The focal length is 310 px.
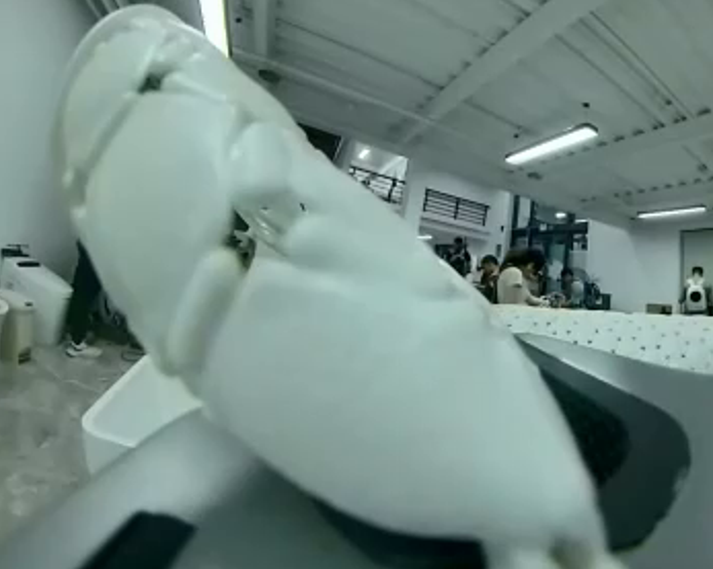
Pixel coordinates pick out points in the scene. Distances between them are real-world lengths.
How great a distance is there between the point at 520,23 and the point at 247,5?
6.464ft

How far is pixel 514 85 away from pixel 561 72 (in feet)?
1.387

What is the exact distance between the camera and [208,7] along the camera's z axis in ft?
4.745

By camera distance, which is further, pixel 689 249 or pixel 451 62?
pixel 689 249

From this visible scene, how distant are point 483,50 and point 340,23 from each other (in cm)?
107.6

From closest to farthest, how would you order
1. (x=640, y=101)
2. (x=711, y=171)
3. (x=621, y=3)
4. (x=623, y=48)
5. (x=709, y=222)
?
(x=621, y=3) < (x=623, y=48) < (x=640, y=101) < (x=711, y=171) < (x=709, y=222)

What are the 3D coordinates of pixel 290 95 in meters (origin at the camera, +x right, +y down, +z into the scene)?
(-0.816, -1.904, 3.016)

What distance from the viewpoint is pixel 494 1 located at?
3.810 feet

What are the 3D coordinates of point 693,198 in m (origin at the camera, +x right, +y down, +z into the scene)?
(4.306, -0.837, 2.384)

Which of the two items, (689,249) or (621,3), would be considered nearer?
(621,3)

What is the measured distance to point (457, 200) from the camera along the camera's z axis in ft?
13.016

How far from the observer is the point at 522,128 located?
8.179 ft

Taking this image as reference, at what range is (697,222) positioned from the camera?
277.3 centimetres

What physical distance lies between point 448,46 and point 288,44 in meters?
1.345

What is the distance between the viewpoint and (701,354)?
0.161 metres

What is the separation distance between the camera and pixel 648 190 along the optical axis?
2835 millimetres

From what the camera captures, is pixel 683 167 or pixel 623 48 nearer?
pixel 623 48

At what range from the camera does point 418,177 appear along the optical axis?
351.9cm

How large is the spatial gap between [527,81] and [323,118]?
2208 mm

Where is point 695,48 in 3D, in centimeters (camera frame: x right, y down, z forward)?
(197.6, -134.7, 73.8)

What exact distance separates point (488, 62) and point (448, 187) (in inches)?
93.92

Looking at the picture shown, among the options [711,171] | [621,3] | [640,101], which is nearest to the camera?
[621,3]

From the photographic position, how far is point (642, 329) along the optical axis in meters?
0.212
